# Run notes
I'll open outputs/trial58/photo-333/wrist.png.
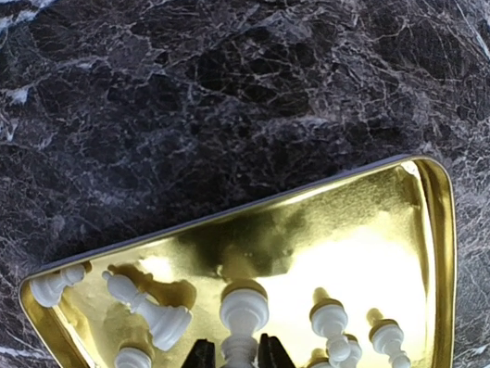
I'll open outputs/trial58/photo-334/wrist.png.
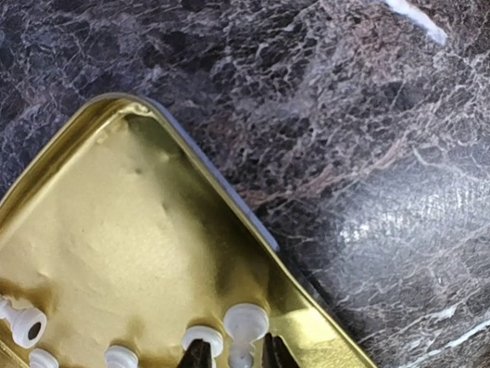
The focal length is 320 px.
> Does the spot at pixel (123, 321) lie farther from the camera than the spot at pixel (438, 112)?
Yes.
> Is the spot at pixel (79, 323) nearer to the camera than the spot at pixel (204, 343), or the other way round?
The spot at pixel (204, 343).
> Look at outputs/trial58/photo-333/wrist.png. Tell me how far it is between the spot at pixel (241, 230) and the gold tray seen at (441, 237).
Around 8.0 cm.
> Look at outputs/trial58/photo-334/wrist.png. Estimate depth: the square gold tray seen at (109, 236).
Around 9.9 cm.
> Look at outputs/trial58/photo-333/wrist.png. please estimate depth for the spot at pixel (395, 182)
Around 10.8 cm.
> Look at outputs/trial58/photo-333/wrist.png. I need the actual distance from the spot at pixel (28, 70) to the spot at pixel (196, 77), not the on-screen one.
Around 6.8 cm.
